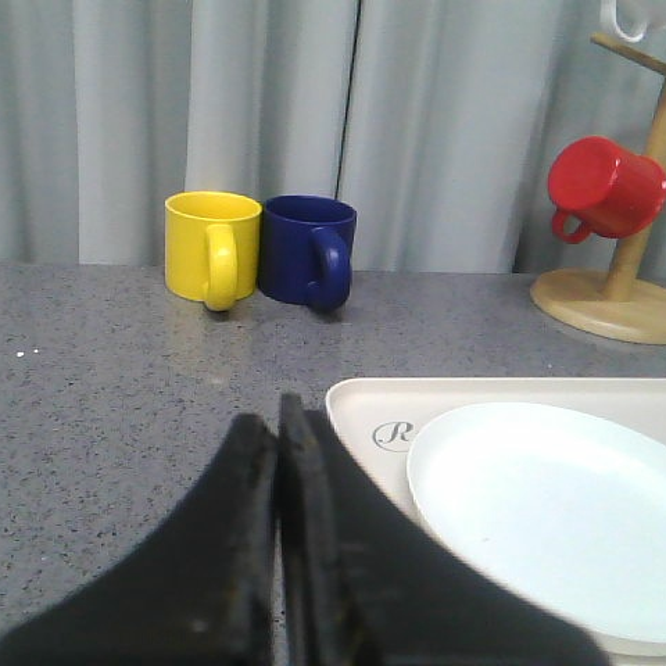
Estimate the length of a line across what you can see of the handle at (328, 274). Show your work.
Actual size: about 7.1 cm
Opposite edges: (328, 228), (328, 310)
Size in pixels = 310 - 228 = 82 px
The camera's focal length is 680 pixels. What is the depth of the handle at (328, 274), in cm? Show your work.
Distance from the camera = focal length * actual size / size in pixels = 680 * 7.1 / 82 = 58.9 cm
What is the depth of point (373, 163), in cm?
67.0
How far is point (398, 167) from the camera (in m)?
0.681
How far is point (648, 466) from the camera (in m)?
0.416
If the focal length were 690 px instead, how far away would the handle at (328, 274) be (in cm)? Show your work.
Distance from the camera = focal length * actual size / size in pixels = 690 * 7.1 / 82 = 59.7 cm
